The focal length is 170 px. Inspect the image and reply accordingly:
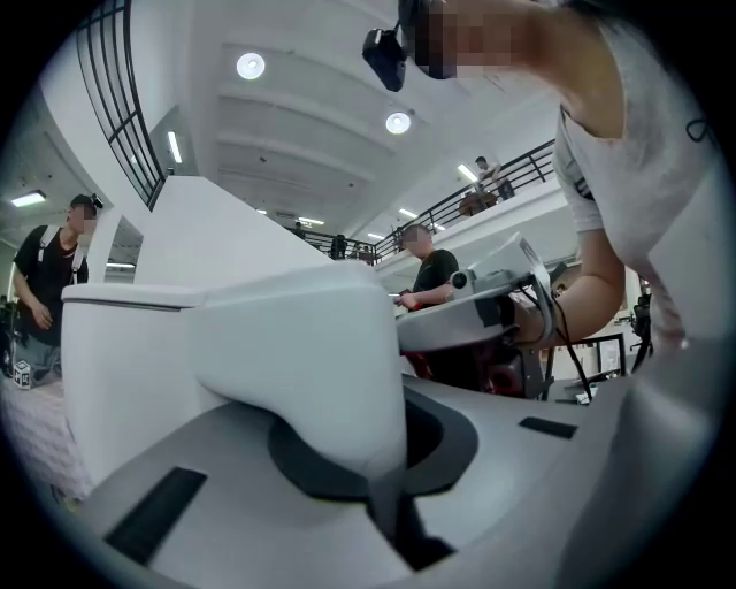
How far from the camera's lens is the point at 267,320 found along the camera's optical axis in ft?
0.204

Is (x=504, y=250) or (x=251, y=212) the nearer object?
(x=504, y=250)

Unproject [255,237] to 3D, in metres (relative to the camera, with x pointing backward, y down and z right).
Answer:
(-2.061, -0.760, -1.508)

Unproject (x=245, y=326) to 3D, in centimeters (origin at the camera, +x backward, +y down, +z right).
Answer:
(-6.3, 1.4, -5.0)

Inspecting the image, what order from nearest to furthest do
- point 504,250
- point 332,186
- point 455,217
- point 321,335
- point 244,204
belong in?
point 321,335, point 504,250, point 244,204, point 455,217, point 332,186

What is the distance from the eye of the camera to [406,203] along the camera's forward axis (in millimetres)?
4731

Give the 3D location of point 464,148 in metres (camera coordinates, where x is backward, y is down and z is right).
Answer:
(-3.099, -3.455, 2.314)

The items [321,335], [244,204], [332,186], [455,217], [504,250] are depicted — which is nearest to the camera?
[321,335]

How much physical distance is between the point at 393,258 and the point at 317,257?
235.7cm

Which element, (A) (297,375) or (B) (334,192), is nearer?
(A) (297,375)

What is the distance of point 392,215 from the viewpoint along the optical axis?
5138 millimetres

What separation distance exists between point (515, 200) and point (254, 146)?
5.497 m

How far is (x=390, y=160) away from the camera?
3701mm

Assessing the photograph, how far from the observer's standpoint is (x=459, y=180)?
153.22 inches

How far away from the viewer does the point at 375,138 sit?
320.7 cm

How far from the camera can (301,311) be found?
0.203ft

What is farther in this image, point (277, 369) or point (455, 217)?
point (455, 217)

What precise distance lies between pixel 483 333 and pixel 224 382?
0.504ft

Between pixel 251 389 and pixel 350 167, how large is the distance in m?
5.052

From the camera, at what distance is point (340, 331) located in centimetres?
6.1

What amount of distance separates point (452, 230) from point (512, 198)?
4.007 ft

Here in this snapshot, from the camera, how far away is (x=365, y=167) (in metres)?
3.888

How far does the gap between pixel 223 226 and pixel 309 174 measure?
313.5 centimetres
